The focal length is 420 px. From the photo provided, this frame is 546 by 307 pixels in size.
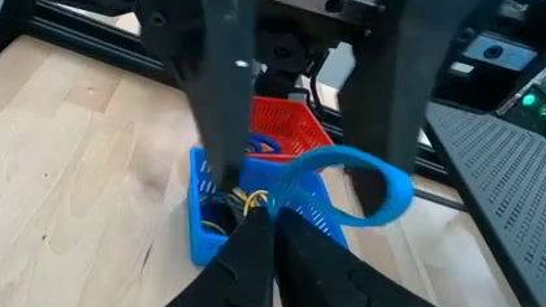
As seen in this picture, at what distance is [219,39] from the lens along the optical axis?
10.1cm

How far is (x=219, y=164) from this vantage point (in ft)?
0.30

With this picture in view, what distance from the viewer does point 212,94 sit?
99mm

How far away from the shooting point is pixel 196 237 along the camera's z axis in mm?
355

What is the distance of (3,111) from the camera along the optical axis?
0.42 meters

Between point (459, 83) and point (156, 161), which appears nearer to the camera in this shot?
point (459, 83)

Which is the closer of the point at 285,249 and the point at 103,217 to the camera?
the point at 285,249

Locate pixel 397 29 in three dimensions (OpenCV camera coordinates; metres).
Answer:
(0.035, -0.035, 0.122)

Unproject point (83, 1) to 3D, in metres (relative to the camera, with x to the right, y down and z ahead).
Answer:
(-0.069, -0.056, 0.149)

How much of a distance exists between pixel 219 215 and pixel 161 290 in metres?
0.09

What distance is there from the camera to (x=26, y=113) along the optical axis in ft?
1.42

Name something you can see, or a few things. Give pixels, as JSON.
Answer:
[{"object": "blue band", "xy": [391, 194]}]

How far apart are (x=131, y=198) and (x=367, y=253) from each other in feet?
0.91

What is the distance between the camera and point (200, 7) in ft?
0.34

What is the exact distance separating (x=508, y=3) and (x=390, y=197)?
0.10 m

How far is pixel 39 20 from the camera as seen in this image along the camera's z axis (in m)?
0.54

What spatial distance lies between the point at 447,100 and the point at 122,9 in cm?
13.3

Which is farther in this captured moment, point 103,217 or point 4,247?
point 103,217
